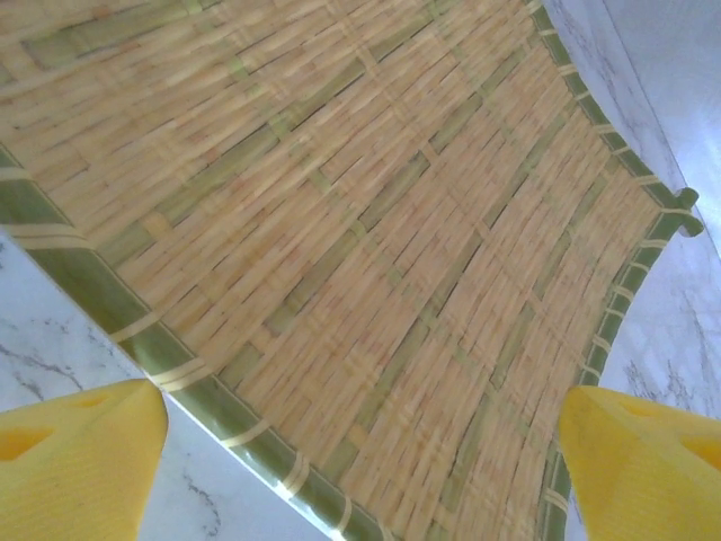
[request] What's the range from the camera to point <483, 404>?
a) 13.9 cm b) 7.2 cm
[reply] a
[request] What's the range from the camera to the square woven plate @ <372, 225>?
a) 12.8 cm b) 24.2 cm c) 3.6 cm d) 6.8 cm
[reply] a
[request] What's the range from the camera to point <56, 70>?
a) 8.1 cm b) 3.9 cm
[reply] a
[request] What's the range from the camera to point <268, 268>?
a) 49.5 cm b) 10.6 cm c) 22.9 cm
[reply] b
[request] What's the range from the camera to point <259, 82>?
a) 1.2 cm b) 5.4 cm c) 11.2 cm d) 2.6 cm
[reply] c
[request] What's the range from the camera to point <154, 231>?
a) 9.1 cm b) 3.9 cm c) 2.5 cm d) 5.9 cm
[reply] a
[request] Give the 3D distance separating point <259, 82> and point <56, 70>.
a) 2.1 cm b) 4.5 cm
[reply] b
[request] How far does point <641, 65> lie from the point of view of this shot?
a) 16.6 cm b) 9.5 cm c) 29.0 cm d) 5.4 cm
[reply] c
